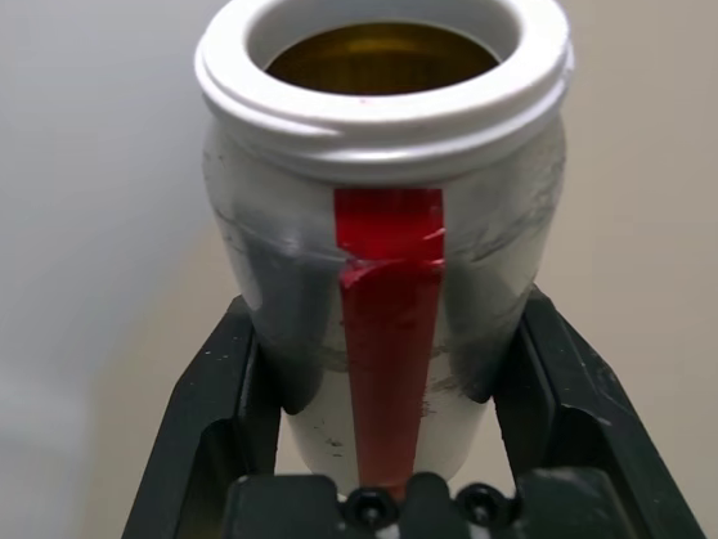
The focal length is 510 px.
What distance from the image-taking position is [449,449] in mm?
107

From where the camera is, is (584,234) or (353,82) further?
(584,234)

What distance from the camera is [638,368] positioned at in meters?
0.25

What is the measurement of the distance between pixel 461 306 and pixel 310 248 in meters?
0.02

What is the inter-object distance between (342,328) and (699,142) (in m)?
0.32

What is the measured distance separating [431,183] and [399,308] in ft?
0.06

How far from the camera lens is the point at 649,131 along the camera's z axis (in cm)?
33.0

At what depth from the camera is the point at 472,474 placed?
280 mm

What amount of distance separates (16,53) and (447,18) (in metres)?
0.41

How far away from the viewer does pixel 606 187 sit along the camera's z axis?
12.89 inches

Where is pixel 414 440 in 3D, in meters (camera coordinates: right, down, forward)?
(0.011, 0.033, 0.096)

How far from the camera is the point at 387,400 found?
84mm

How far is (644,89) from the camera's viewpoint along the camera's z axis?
354 millimetres

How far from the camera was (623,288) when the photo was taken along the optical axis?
28.0 cm

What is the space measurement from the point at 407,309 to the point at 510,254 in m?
0.01

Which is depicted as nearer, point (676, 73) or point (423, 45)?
point (423, 45)

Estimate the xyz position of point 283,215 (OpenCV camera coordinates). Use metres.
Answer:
(-0.009, -0.007, 0.062)

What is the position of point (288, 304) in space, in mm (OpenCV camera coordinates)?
(-10, 5, 72)

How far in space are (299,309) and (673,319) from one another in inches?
9.68

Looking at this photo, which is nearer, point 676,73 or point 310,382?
point 310,382

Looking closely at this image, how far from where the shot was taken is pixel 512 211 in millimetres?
63
